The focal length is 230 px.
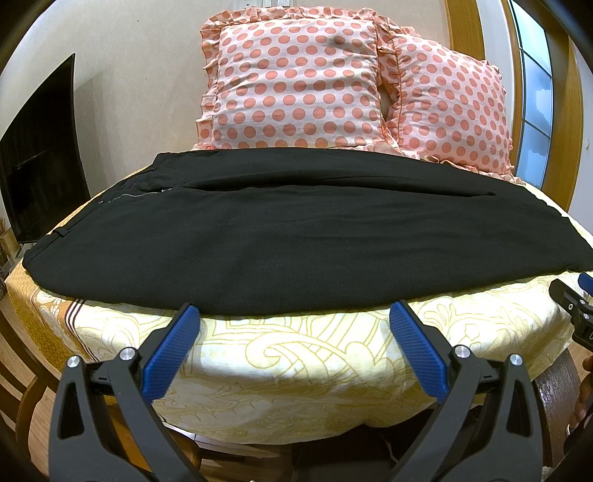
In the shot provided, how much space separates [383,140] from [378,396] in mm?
519

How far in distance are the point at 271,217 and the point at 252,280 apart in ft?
0.27

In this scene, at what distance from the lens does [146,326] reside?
104 millimetres

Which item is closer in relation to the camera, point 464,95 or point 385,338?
point 385,338

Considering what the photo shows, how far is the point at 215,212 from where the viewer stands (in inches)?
7.94

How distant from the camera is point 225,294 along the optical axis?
11.8cm

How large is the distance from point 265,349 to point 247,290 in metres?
0.04

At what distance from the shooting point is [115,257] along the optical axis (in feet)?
0.46

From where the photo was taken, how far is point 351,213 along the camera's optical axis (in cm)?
20.2

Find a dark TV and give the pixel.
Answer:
(41, 155)

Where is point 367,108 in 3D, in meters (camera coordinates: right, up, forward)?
(0.167, 0.313, 0.449)

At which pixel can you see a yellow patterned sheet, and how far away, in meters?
(296, 371), 0.089 meters

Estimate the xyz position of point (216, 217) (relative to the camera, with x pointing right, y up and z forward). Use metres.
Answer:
(-0.071, 0.023, 0.193)

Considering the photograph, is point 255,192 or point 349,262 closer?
point 349,262

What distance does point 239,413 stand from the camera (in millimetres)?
107

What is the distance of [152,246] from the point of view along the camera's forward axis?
15.3 centimetres

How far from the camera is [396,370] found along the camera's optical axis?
87mm

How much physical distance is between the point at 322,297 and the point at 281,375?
0.05 m

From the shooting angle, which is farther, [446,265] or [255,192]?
[255,192]
